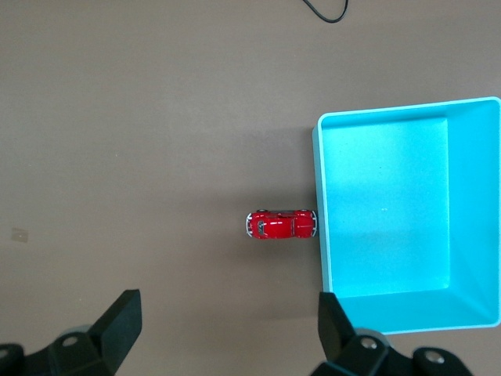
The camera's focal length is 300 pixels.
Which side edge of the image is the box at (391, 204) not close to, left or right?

Left.

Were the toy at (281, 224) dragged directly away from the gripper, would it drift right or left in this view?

Right.

